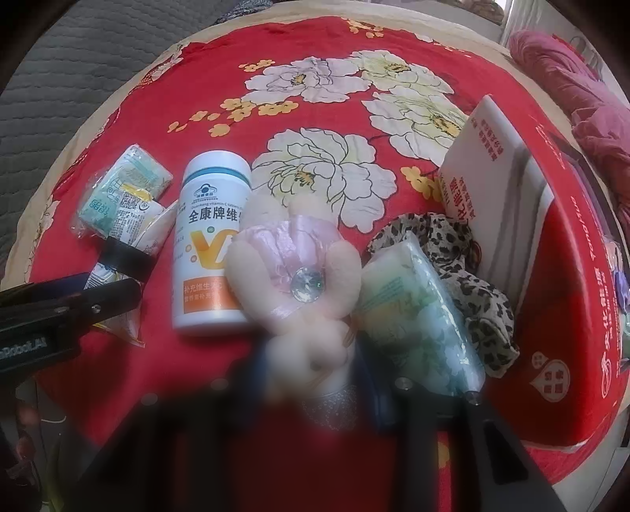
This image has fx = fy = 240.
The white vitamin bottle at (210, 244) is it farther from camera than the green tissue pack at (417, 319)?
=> Yep.
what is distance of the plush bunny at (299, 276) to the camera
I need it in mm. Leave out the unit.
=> 101
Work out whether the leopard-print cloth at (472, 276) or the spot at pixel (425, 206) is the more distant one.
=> spot at pixel (425, 206)
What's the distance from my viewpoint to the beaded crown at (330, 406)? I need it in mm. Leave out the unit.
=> 96
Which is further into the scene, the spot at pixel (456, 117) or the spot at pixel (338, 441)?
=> spot at pixel (456, 117)
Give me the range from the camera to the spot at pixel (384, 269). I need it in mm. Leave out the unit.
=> 98
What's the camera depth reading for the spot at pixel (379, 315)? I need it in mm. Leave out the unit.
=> 98
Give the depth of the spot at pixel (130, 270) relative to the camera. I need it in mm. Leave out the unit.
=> 126
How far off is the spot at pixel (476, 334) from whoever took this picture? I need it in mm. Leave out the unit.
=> 72
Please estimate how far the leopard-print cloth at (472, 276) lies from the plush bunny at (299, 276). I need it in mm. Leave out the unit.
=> 76
